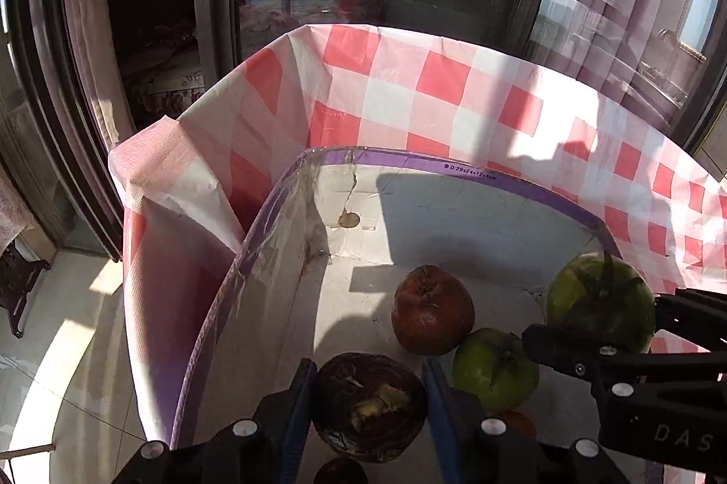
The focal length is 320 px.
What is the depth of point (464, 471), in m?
0.064
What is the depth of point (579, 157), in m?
0.349
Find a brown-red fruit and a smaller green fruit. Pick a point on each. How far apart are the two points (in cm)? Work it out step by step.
Brown-red fruit: pixel (432, 311), depth ~ 20.9 cm
Smaller green fruit: pixel (495, 371), depth ~ 18.8 cm
Offset in the image plane ~ 5.3 cm
Depth offset = 20.9 - 18.8 = 2.1 cm
Straight-line distance = sqrt(offset in the image plane**2 + depth offset**2) = sqrt(5.3**2 + 2.1**2) = 5.7 cm
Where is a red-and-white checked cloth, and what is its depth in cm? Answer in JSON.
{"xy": [440, 81], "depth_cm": 29.6}
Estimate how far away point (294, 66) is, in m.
0.229
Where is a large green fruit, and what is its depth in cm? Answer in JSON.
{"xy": [599, 300], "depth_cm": 12.4}
